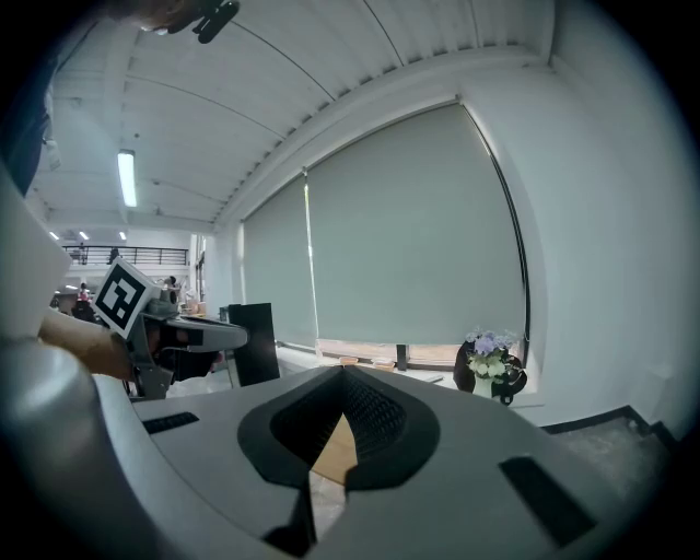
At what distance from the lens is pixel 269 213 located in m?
2.071

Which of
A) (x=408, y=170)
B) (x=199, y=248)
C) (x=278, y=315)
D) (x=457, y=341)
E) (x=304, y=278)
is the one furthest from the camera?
(x=199, y=248)

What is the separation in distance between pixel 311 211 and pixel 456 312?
1607 mm

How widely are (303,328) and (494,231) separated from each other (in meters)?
1.882

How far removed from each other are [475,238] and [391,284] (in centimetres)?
67.4

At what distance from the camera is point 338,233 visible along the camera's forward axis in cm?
147.0

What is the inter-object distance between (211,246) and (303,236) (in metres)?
2.803

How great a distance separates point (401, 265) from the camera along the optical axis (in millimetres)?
1184

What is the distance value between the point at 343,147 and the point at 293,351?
234.0cm

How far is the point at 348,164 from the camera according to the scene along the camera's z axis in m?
1.378

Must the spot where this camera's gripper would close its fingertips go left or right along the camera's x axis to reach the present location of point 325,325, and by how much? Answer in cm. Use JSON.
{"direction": "left", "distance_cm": 19.7}

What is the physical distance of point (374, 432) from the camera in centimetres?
6.9

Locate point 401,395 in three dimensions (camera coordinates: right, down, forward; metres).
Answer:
(0.026, 0.052, 0.067)

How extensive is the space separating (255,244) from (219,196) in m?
1.109

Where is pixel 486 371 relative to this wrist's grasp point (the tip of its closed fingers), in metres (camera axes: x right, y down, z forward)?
(0.503, 0.258, 0.337)

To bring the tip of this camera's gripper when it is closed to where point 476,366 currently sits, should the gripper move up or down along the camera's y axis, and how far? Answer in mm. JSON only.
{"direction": "down", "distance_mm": 256}

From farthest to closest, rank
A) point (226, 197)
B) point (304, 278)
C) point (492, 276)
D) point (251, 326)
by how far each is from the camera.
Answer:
point (226, 197)
point (304, 278)
point (251, 326)
point (492, 276)

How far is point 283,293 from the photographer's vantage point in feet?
6.276

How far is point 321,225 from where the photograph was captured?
1.577 meters

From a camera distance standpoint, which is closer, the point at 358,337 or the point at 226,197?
the point at 358,337

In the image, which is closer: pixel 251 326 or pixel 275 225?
pixel 251 326

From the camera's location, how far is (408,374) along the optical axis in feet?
3.705

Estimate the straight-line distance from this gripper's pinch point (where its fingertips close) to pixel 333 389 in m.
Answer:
0.019

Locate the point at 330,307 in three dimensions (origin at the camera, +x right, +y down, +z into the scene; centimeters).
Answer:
(-14.6, 22.8, 153.9)

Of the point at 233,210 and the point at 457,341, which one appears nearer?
the point at 457,341

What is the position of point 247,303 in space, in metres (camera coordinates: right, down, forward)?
(-1.589, 0.319, 2.435)

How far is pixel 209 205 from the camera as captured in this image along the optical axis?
7.303 ft
